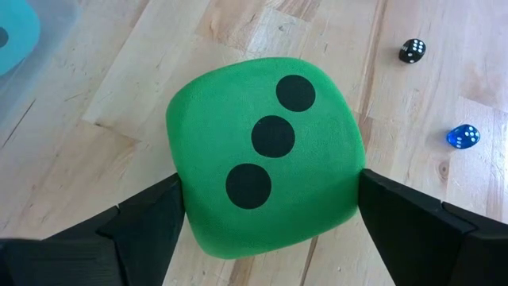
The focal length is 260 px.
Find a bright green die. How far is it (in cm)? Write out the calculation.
Pixel: (267, 146)
Opposite edges: (245, 62), (291, 244)
Span in the image = √((291 - 245)² + (244 - 62)²) = 188 px
Physical span ≈ 7.6 cm
Depth = focal length × physical span / span in the image = 260 × 7.6 / 188 = 10.5 cm
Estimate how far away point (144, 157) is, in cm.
17.3
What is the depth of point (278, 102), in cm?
10.6
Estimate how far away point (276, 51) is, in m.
0.205
